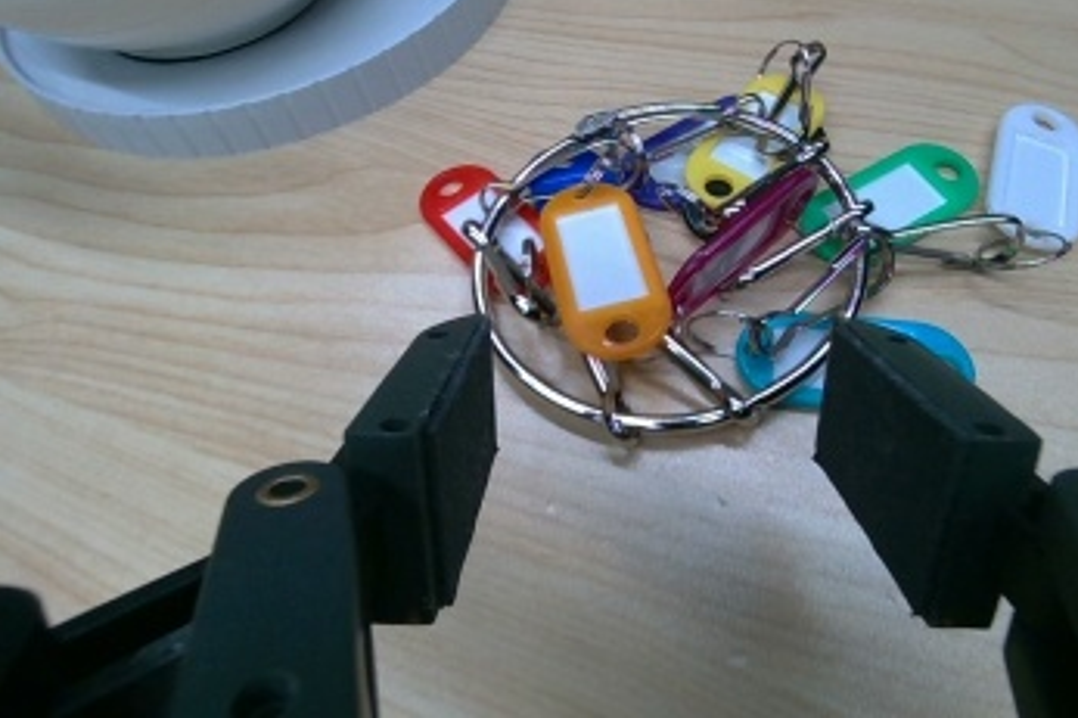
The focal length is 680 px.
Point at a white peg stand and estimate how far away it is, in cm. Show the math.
Location: (392, 26)
Edge pixels: (44, 103), (485, 30)
Span in the image = √((485 − 44)² + (103 − 30)²) = 447 px
Real span ≈ 12.6 cm
Depth = focal length × real span / span in the image = 680 × 12.6 / 447 = 19.2 cm
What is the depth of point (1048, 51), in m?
0.188
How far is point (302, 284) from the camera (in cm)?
16.6
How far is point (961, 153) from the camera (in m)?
0.171
